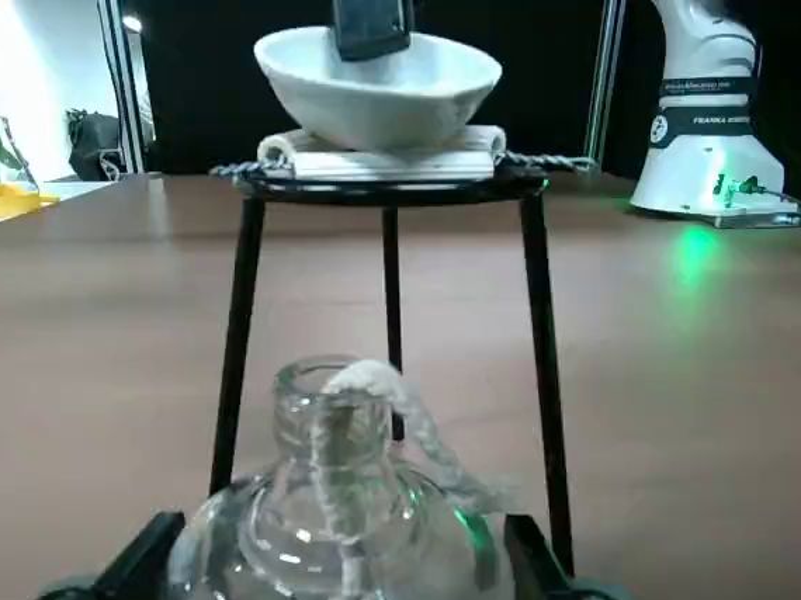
Compared with the fingertips, the white clay triangle sits off to the side by 0.4 inches right.
Seen from the gripper's frame, the fingertips reach the black tripod by moving 1.1 inches left, 2.1 inches up and 0.2 inches back.
Measured left/right from the fingertips, the white crucible sits 0.3 inches right.
For pointing at the white clay triangle, the required shift in the wrist image is up.
